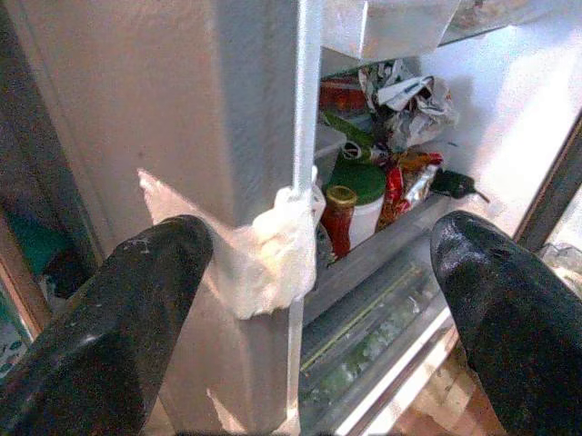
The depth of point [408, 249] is 659 millimeters.
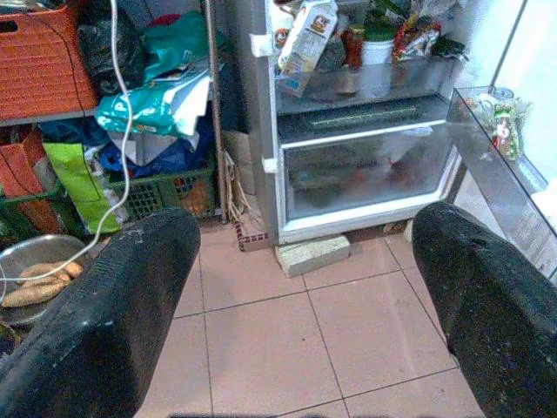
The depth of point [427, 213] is 96 millimeters.
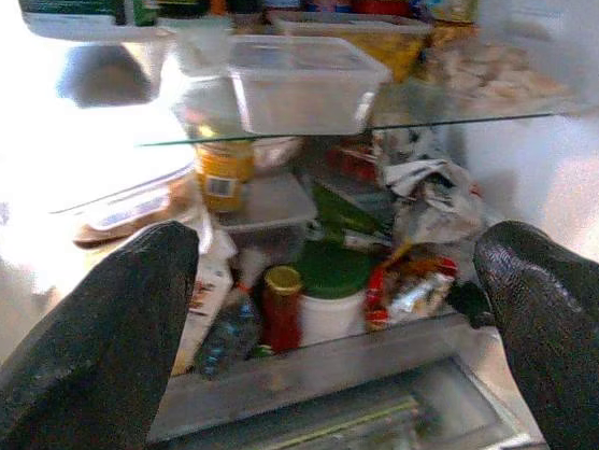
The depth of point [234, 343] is 435 millimeters.
